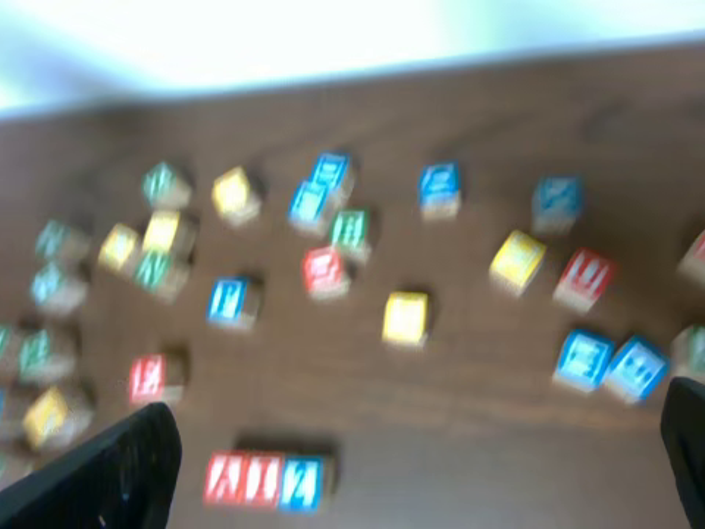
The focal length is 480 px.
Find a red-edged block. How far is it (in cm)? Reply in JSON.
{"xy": [589, 271], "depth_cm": 35.7}
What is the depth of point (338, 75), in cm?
50.6
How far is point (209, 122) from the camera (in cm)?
51.8
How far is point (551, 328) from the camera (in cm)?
37.8
